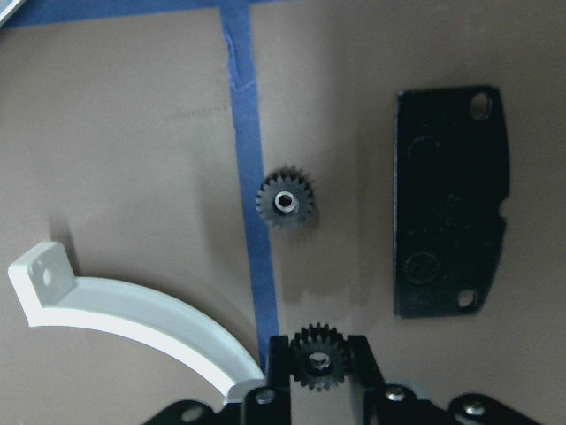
**How far off is the point at (285,288) from whoever took this picture?**
17.6 cm

**What's the camera's distance to the table at (133,133)?**
15.7 cm

**Estimate the camera's range to the bearing gear at (318,366).**
14.4 cm

**How far away does the point at (237,182) sit from the point where this was shot?**
16.2 cm

**Find the distance between the point at (11,200) and the camera.**
16.8 cm

